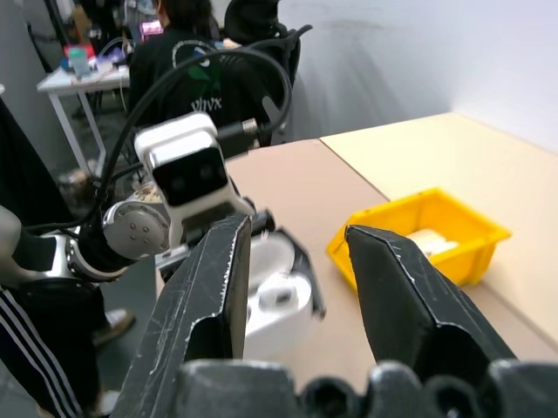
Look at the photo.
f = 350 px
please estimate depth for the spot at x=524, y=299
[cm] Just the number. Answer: 38.2
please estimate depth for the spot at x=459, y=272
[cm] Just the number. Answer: 36.7
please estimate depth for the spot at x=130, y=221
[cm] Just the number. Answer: 28.9
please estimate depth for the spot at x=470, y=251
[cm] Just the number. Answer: 35.0
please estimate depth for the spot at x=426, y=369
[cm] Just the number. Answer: 6.3
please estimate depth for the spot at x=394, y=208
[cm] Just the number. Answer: 42.7
